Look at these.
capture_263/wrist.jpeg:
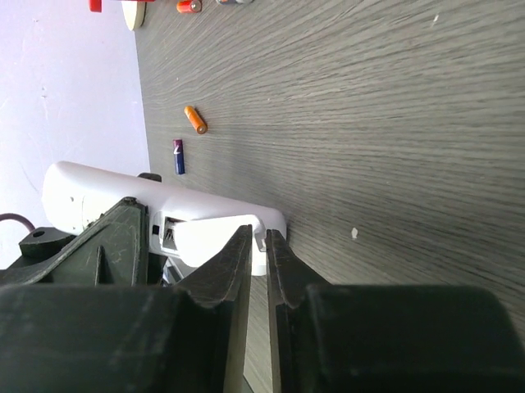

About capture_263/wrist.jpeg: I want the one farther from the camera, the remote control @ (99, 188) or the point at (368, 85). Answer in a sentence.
Measured from the camera, the farther of the remote control @ (99, 188) and the point at (368, 85) is the remote control @ (99, 188).

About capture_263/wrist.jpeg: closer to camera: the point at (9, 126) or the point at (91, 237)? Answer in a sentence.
In the comparison between the point at (9, 126) and the point at (91, 237), the closer to the camera is the point at (91, 237).

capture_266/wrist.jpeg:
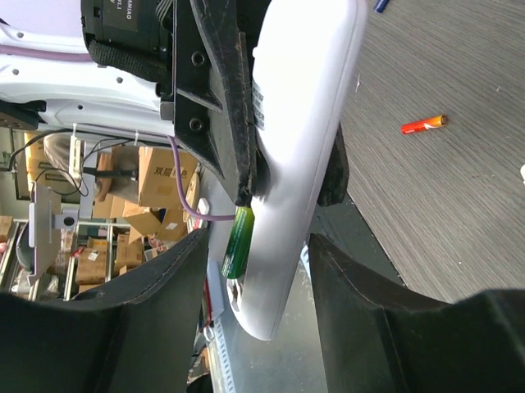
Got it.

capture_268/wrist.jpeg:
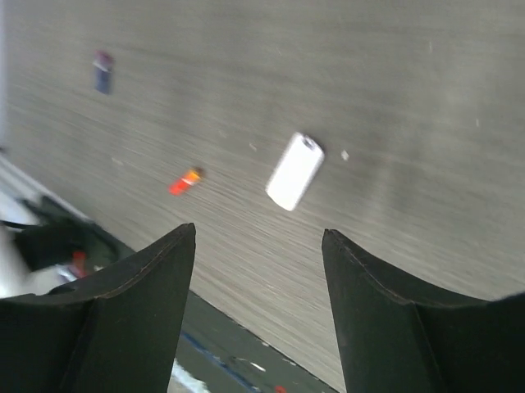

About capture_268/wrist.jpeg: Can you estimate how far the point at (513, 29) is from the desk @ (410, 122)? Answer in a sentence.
The segment joining the desk @ (410, 122) and the point at (513, 29) has a length of 2.7 inches.

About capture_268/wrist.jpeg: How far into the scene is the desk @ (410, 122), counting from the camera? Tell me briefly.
The desk @ (410, 122) appears at a camera distance of 8.1 inches.

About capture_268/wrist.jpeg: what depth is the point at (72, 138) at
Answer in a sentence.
Along the camera's viewing axis, the point at (72, 138) is 16.9 inches out.

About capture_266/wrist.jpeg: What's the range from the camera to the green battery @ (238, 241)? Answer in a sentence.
Looking through the camera, the green battery @ (238, 241) is about 5.3 inches away.

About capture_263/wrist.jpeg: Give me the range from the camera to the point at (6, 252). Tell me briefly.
The point at (6, 252) is at a depth of 24.0 inches.

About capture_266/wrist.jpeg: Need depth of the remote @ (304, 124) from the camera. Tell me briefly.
The remote @ (304, 124) is at a depth of 3.6 inches.

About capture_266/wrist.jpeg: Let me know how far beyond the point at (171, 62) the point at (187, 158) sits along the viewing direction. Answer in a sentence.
Measured from the camera, the point at (187, 158) sits behind the point at (171, 62) by 27.6 inches.

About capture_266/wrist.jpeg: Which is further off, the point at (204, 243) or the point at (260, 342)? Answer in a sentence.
When the point at (204, 243) and the point at (260, 342) are compared by camera distance, the farther is the point at (260, 342).

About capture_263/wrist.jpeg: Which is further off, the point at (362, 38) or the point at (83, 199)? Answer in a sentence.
As for the point at (362, 38) and the point at (83, 199), the farther away is the point at (83, 199).

